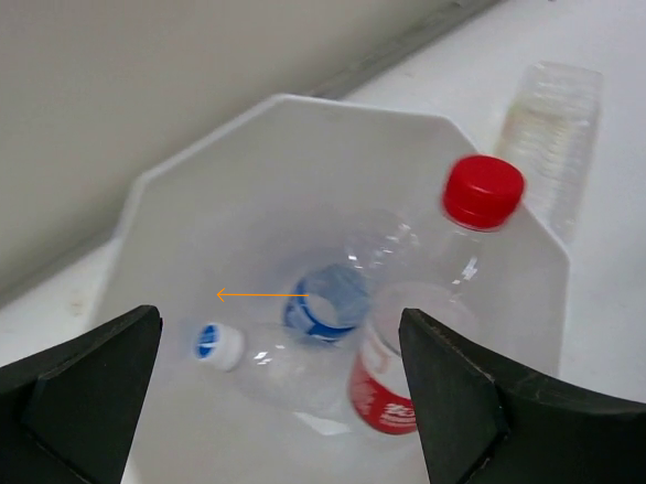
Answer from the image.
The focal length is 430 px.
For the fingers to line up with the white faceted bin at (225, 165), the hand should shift 3.2 centimeters left.
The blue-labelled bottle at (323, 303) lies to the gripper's right.
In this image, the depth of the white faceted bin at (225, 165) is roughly 23.5 centimeters.
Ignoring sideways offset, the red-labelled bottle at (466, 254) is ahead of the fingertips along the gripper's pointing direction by 6.8 centimeters.
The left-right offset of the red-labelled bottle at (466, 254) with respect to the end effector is 9.6 centimeters right.
